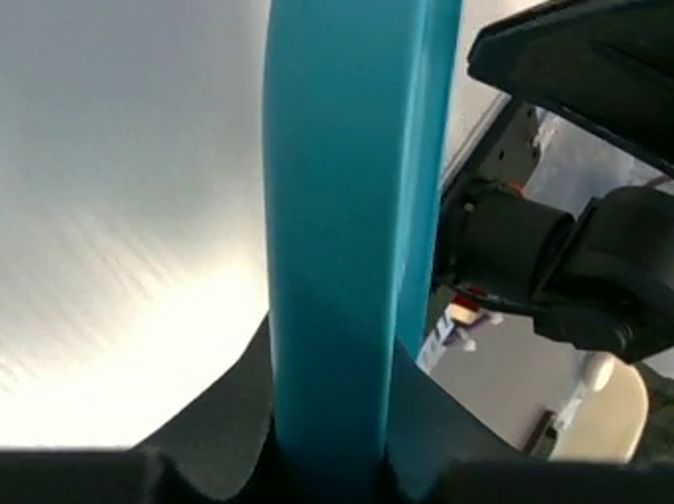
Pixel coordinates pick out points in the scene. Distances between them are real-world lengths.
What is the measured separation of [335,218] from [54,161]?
0.637 feet

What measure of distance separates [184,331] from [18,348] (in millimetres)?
77

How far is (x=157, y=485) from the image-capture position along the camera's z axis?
0.113ft

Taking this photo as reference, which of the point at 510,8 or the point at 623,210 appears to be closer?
the point at 623,210

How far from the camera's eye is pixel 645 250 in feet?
1.28

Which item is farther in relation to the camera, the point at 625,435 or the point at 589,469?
the point at 625,435

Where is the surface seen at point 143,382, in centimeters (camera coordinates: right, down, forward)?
(-7.6, 5.1, 31.0)

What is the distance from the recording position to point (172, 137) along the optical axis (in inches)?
10.90

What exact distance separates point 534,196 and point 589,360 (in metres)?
0.15

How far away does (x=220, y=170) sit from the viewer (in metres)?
0.30

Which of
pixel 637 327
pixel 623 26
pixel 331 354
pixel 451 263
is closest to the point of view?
pixel 331 354

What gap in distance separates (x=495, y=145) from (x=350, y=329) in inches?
16.56

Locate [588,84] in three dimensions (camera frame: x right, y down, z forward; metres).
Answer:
(0.073, -0.049, 0.223)

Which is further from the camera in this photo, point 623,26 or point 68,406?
point 68,406

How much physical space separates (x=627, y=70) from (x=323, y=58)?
0.587ft

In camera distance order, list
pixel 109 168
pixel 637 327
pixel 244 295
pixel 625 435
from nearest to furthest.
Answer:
pixel 109 168 < pixel 244 295 < pixel 637 327 < pixel 625 435

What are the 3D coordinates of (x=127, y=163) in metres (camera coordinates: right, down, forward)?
(-0.071, -0.031, 0.264)

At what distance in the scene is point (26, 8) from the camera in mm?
214

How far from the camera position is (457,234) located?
45.0 centimetres

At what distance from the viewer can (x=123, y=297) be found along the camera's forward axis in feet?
0.93

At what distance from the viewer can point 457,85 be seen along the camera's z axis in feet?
1.43

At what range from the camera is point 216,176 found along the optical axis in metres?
0.30

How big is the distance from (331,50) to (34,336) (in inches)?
8.78
